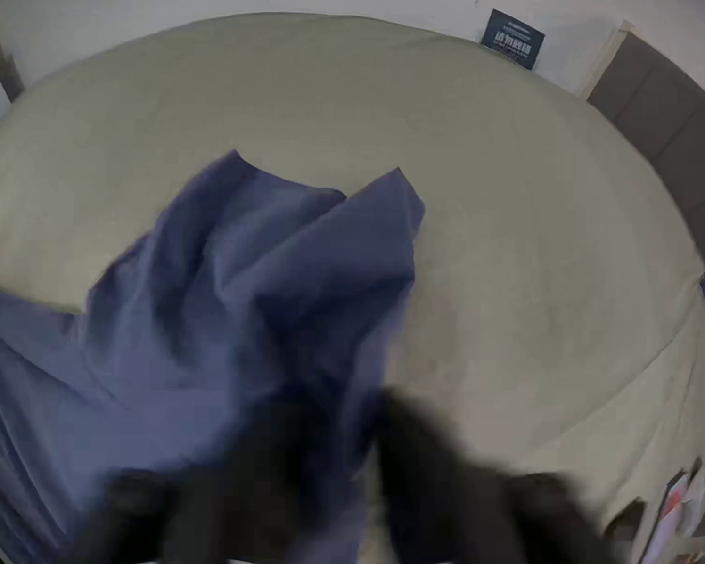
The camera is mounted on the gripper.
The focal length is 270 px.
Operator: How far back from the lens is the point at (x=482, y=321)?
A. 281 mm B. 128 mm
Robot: B. 128 mm
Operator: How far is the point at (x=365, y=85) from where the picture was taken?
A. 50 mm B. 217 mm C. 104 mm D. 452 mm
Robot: B. 217 mm
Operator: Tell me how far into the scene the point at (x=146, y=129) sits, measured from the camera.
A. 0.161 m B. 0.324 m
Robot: A. 0.161 m
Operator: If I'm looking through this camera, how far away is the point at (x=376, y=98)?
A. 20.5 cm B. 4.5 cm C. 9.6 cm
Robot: A. 20.5 cm
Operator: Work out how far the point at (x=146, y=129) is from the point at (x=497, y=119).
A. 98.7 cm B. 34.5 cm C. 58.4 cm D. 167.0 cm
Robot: B. 34.5 cm
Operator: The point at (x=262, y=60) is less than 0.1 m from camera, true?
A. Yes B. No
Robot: B. No
